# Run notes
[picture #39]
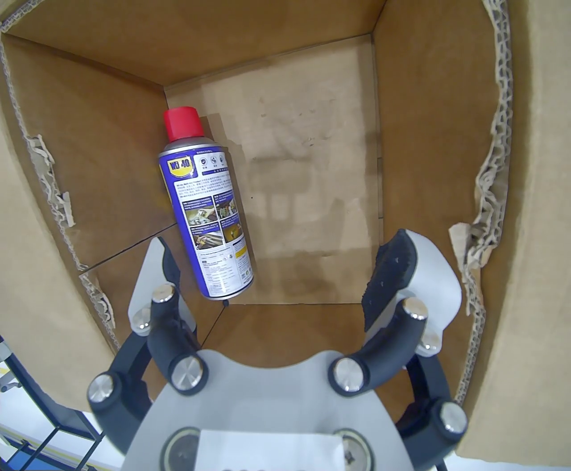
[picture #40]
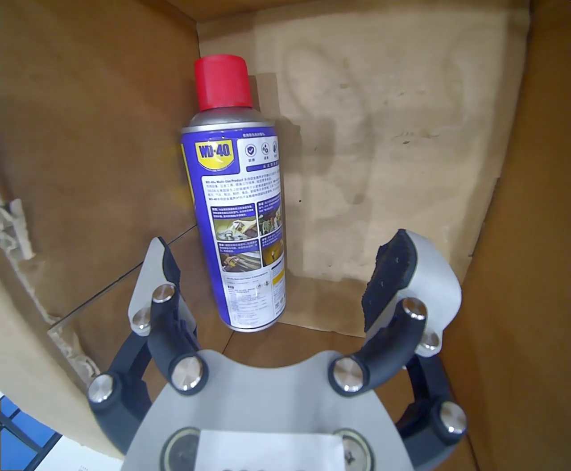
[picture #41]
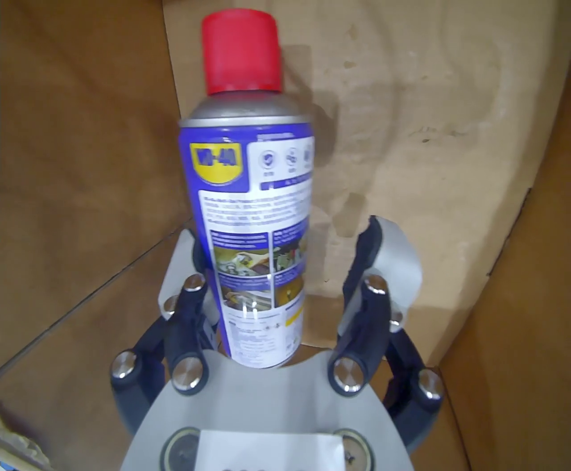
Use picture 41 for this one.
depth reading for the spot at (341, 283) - 7 inches
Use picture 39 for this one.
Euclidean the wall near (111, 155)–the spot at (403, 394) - 12 inches
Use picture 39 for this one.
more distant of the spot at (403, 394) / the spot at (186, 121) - The spot at (186, 121)
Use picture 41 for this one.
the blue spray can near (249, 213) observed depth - 3 inches
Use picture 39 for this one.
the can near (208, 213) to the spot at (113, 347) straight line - 5 inches
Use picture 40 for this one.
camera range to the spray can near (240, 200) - 5 inches
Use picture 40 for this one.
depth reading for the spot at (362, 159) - 6 inches
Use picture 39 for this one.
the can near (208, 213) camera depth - 8 inches
